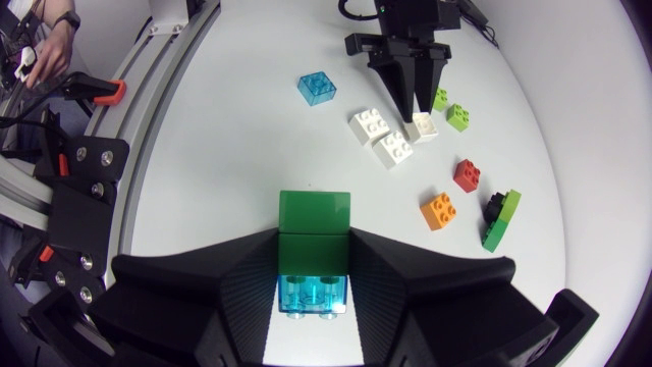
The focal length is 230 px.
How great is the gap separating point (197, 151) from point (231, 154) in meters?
0.036

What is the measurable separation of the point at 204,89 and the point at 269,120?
9.0 centimetres

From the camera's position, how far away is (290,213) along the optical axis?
99 millimetres

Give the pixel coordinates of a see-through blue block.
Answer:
[313, 294]

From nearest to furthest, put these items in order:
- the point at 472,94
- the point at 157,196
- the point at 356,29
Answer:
the point at 157,196
the point at 356,29
the point at 472,94

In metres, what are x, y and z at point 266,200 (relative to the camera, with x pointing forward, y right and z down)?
(0.206, -0.046, 0.026)

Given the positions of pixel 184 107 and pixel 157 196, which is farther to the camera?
pixel 184 107

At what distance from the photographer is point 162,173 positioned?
7.44 inches

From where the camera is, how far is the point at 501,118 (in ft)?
1.234

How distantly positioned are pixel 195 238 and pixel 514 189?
0.486m

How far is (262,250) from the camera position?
0.073 meters

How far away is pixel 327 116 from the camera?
0.256 m

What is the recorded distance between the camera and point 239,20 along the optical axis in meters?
0.291

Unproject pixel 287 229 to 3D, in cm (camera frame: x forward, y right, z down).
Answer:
(9.8, -1.3, 2.5)

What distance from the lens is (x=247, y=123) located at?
229 mm

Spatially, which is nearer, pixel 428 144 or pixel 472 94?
pixel 428 144

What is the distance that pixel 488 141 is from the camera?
12.88 inches

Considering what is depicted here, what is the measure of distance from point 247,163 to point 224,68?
133mm
